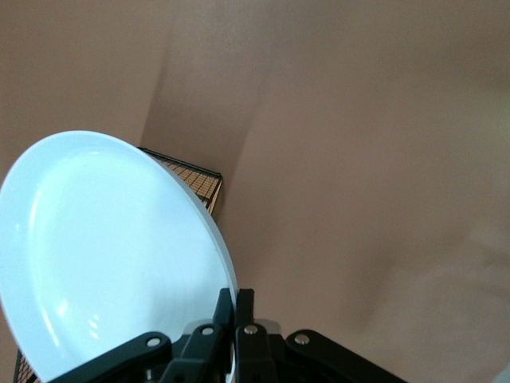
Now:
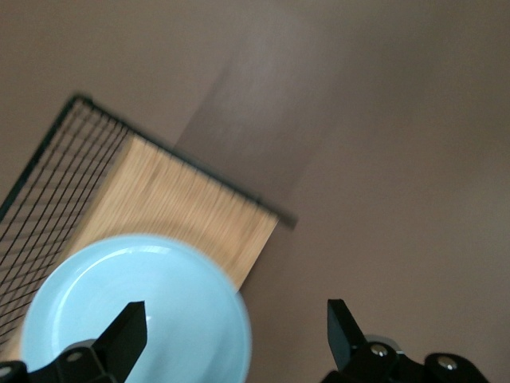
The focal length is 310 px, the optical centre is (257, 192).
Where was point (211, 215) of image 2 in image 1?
hidden
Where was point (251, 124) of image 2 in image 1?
[194, 112]
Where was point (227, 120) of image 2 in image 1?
[175, 112]
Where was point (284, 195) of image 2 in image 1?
[233, 163]
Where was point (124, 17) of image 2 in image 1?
[67, 41]
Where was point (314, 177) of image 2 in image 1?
[253, 144]
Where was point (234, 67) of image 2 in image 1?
[169, 65]
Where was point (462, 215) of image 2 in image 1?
[379, 152]
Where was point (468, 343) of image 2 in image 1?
[391, 245]
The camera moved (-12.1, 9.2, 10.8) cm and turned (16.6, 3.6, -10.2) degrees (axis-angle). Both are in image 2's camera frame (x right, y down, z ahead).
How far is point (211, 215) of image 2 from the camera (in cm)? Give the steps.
Match in image 1: hidden, so can't triangulate
Depth ≈ 27.0 cm
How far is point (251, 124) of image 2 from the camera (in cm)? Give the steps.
Match in image 1: (194, 112)
Lens distortion: small
With the camera's turn undone = (194, 112) rotated by (-16.6, -3.6, 10.2) degrees = (183, 191)
Shift in x = 183 - 251 = -68 px
Pixels from centre = 183 - 257 = -74 px
Depth = (focal length × move right - pixels from centre × move ahead) / shift = (310 × (-12.1) - (-74) × 10.8) / (-68) = (-3751 - (-799.2)) / (-68) = -2951.8 / (-68) = 43.4 cm
